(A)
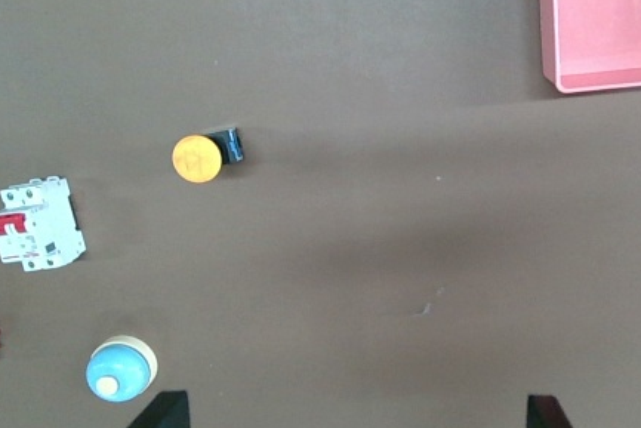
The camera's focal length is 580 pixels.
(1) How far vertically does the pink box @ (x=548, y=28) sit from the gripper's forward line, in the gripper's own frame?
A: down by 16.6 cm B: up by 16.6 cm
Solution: B
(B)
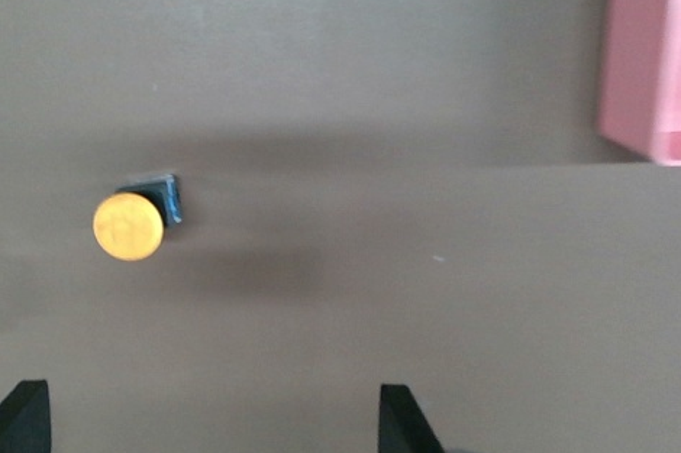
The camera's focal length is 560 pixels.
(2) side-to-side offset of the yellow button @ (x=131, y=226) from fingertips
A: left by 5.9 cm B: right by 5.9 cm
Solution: A
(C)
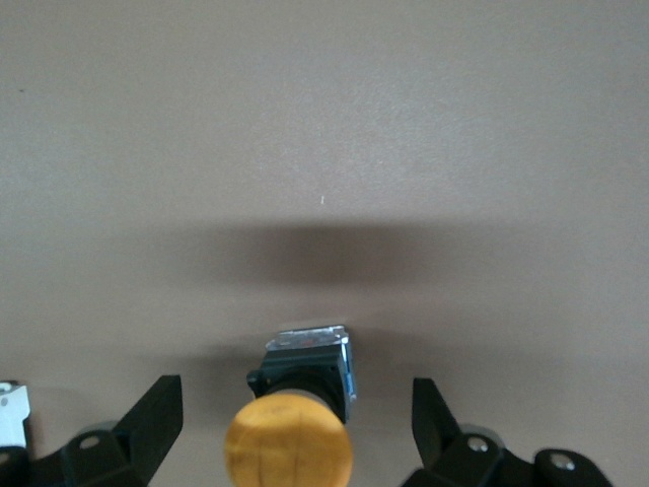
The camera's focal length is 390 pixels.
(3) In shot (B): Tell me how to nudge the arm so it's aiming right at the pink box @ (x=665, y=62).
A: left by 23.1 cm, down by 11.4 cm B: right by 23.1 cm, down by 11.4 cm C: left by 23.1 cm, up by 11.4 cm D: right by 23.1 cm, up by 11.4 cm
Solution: D
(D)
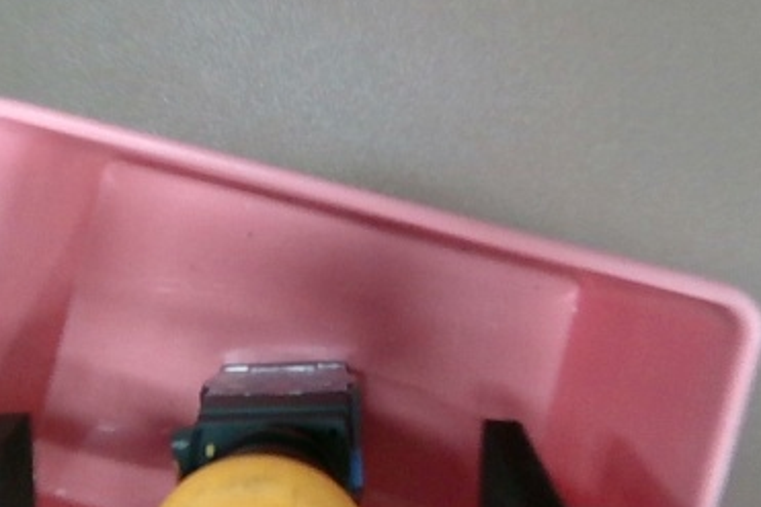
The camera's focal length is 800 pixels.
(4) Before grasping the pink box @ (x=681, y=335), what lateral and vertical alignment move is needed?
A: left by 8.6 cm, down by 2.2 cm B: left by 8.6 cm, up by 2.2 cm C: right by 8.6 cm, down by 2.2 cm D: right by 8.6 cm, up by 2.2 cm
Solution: D
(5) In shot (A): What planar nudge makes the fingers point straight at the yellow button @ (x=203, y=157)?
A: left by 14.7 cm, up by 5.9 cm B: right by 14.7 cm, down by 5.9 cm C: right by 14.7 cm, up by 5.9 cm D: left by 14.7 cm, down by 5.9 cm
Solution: A
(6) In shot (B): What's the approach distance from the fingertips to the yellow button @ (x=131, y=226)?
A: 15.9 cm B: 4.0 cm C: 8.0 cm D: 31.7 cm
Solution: A
